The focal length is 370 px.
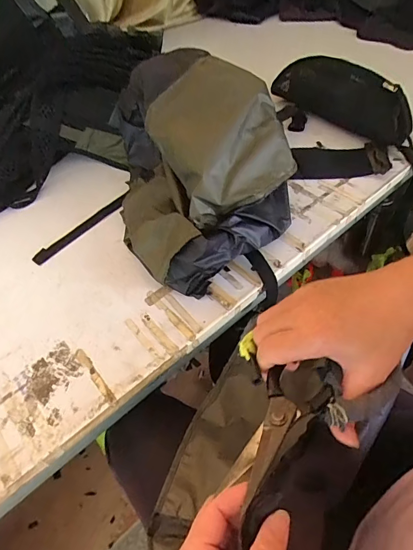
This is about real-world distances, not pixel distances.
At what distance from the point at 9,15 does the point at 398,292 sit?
2.920ft

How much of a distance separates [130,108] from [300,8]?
2.527 ft

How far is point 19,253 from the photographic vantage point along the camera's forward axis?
0.560 metres

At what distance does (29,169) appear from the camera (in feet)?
2.105

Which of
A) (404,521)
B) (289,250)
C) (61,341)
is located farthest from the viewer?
(289,250)

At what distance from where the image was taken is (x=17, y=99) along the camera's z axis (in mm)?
646

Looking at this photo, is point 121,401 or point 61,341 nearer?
point 121,401

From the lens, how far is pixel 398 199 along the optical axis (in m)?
0.756

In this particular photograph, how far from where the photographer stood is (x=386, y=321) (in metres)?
0.272

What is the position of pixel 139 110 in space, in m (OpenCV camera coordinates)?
(-0.107, -0.261, 0.594)

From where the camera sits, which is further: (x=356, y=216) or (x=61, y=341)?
(x=356, y=216)

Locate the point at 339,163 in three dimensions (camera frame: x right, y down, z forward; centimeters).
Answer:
(23.4, -19.6, 65.9)

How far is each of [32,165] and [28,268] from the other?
8.25 inches

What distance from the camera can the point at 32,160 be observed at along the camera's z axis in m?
0.640

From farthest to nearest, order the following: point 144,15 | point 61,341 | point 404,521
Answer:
point 144,15 → point 61,341 → point 404,521

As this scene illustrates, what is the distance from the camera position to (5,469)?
0.380m

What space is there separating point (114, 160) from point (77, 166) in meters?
0.070

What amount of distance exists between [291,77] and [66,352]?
651 millimetres

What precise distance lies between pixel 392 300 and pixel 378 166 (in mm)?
410

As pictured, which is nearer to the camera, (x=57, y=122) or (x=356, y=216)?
(x=356, y=216)

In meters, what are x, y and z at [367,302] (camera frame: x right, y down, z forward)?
(0.120, 0.020, 0.276)

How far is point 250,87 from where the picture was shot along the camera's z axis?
0.528 metres

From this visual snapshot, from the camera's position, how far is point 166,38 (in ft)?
3.742
